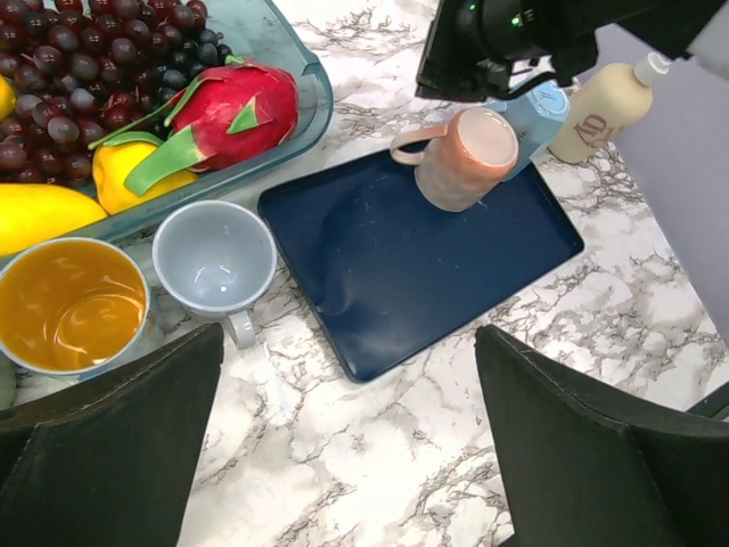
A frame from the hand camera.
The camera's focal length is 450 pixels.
To slide the orange bowl at pixel column 68, row 301 to the nearest side edge of the photo, which way should it move, right or left?
left
Which side should I shove the grey-blue mug at pixel column 214, row 256 from, right or left, so it slides out of the frame across the more distant side edge?
left
